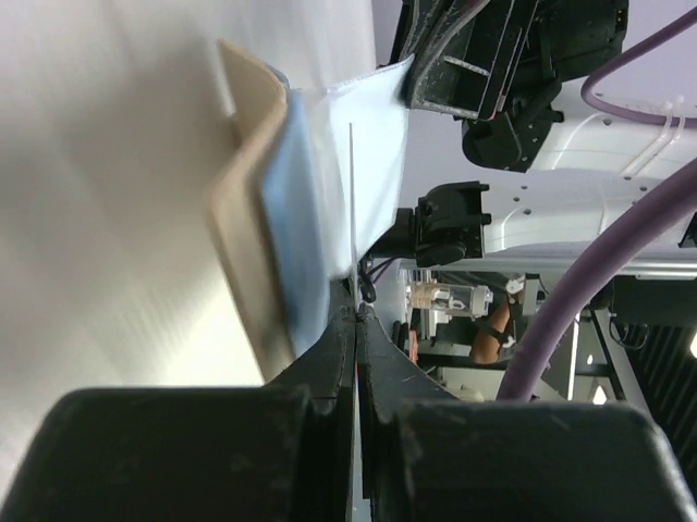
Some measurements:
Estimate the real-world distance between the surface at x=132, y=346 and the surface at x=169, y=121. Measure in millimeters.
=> 94mm.
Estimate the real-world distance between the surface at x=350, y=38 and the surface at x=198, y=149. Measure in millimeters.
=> 352mm.
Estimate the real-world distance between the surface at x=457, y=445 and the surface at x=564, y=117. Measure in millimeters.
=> 366mm.
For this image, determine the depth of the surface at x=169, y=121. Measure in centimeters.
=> 17.9cm.
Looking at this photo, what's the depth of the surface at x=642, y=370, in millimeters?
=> 4450mm.
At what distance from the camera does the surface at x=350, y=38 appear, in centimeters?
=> 48.0cm.
